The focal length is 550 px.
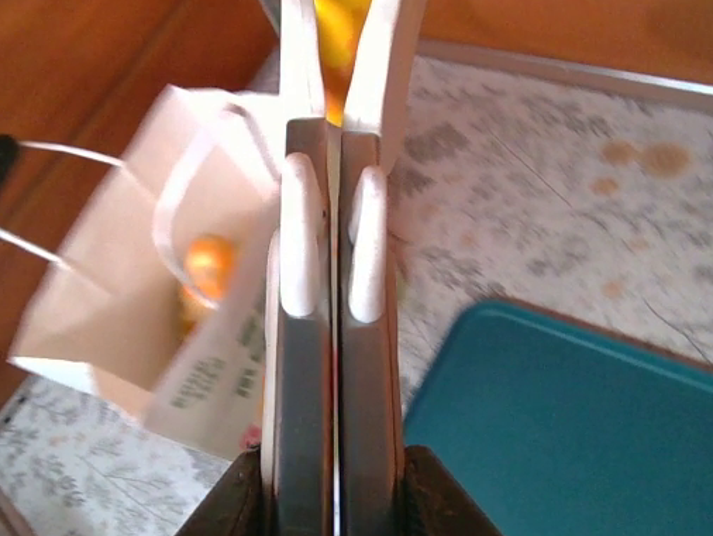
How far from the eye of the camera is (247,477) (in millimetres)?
77

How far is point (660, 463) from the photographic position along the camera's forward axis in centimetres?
40.4

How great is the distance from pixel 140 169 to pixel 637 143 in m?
0.448

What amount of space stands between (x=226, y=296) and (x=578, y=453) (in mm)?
302

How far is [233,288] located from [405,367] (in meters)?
0.253

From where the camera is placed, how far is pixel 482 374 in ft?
1.558

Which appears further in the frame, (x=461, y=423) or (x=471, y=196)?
(x=471, y=196)

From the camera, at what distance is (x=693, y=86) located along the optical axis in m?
0.548

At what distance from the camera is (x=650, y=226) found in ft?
1.624

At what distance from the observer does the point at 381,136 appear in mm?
98

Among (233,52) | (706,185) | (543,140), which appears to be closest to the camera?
(706,185)

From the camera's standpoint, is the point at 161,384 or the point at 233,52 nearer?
the point at 161,384

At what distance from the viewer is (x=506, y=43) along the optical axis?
0.657 meters

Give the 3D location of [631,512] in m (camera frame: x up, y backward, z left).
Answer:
(-0.175, -0.394, -0.196)

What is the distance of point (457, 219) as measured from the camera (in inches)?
22.18

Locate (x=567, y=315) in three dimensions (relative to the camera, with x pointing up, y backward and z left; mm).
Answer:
(-41, -481, -180)

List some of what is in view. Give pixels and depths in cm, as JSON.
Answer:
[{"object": "bag", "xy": [121, 301], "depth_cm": 37.4}]

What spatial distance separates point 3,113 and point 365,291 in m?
0.650
